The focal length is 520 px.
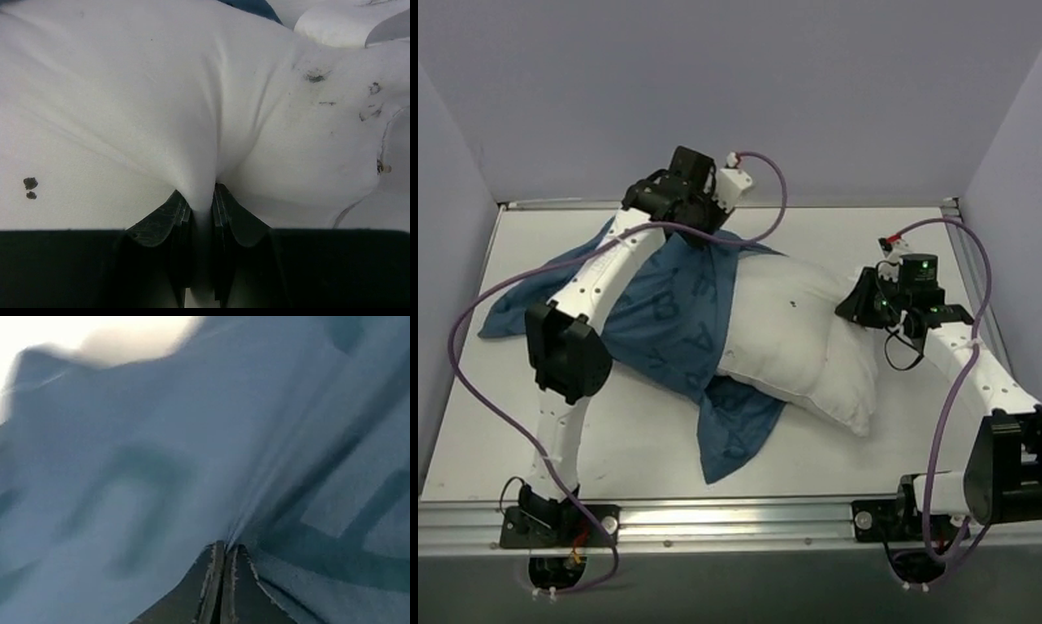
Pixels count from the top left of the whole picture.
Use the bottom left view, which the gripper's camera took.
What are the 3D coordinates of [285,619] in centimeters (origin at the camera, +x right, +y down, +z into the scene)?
(1.4, 2.6, 8.8)

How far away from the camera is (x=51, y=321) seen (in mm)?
354

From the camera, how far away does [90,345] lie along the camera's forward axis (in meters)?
0.346

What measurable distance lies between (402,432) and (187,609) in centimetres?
17.9

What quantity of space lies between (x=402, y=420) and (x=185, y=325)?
0.150 meters

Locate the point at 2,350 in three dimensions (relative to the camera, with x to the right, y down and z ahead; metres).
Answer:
(-0.136, -0.081, 0.368)

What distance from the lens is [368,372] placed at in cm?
24.1

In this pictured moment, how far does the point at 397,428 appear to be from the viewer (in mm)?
239

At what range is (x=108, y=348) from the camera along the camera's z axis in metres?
0.342

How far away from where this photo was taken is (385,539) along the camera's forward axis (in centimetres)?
23.2

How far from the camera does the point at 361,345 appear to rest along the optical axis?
246mm

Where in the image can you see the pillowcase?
[329,499]

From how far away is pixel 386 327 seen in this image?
0.244m
